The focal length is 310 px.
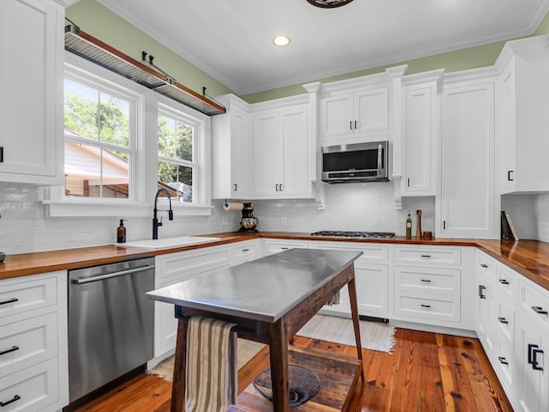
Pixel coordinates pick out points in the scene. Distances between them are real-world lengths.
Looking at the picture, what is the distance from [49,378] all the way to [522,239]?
3.96m

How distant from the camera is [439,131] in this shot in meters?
3.23

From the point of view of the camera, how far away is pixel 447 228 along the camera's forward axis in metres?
3.24

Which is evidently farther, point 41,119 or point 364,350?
point 364,350

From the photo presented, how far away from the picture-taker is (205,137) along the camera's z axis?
12.7 ft

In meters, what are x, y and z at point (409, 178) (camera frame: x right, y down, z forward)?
(1.44, -0.30, 3.32)

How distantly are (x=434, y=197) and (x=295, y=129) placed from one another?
1793 mm

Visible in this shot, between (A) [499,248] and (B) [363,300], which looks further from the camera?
(B) [363,300]

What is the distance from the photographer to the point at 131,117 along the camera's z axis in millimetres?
2952

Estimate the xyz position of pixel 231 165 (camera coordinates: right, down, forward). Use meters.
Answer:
(-0.53, -0.50, 3.83)

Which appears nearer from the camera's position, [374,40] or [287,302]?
[287,302]

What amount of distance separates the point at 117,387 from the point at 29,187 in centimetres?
148

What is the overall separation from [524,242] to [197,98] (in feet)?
11.3

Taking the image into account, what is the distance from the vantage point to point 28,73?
1866mm

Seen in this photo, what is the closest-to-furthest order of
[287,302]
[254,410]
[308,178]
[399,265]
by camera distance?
1. [287,302]
2. [254,410]
3. [399,265]
4. [308,178]

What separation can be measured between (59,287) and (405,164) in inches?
125

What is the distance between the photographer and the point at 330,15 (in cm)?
288

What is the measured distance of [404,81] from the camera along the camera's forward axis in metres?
3.30

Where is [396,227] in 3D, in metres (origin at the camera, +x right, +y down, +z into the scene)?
(1.43, 0.25, 3.66)

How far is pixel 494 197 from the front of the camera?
120 inches

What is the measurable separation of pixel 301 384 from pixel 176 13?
10.3 ft

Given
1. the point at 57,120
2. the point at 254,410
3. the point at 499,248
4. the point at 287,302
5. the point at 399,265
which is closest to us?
the point at 287,302

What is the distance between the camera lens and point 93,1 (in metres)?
2.55
